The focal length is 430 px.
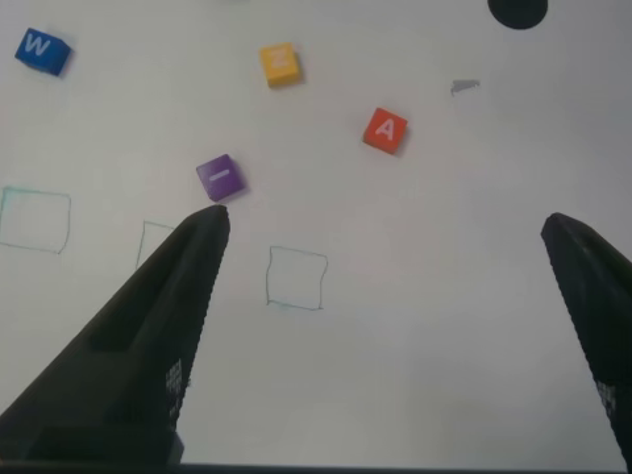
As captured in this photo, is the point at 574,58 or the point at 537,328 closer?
the point at 537,328

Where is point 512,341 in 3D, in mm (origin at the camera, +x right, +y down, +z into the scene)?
(171, 91, 357)

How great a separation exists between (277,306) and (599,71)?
14.71 inches

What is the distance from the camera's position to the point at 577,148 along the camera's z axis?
0.38 metres

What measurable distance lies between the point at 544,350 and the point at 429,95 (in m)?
0.25

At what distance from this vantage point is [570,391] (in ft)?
1.15

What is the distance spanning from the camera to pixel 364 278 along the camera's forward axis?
368mm

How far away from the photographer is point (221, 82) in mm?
394

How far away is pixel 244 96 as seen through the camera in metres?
0.39

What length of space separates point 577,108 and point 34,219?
0.50m

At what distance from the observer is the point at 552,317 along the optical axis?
0.36 meters

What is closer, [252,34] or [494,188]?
[494,188]

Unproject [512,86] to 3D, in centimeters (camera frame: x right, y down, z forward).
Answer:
(18.5, -14.1, 38.6)

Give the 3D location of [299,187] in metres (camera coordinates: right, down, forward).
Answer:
(-0.014, -0.043, 0.380)

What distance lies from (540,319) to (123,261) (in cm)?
36.4

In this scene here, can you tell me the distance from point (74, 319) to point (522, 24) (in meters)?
0.48

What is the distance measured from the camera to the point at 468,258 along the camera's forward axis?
0.37m

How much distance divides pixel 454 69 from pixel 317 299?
9.72 inches

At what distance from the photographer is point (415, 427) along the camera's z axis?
0.35m

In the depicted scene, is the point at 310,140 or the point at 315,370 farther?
the point at 310,140

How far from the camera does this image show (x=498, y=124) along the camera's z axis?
38.2 cm
